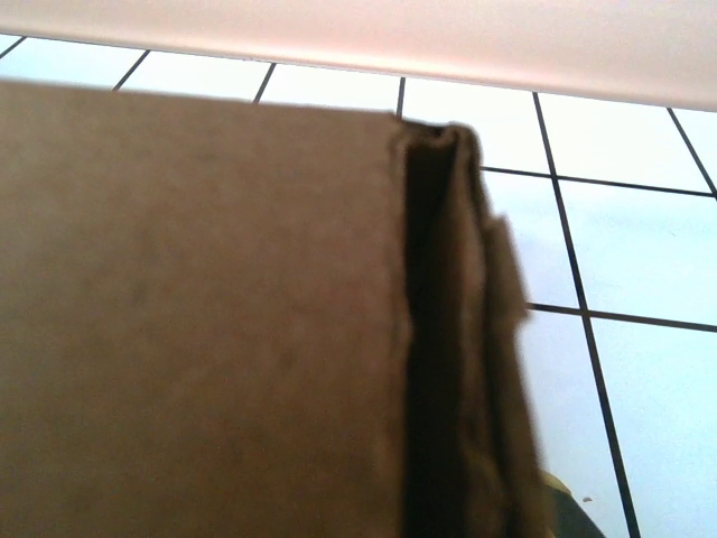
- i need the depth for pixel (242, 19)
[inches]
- Approx. 13.8 in.
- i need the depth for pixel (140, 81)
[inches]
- Approx. 12.4 in.
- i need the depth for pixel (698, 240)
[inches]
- Approx. 9.6 in.
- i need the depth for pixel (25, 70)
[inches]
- Approx. 12.5 in.
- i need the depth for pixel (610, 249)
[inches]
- Approx. 9.4 in.
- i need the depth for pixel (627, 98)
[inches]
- Approx. 13.6 in.
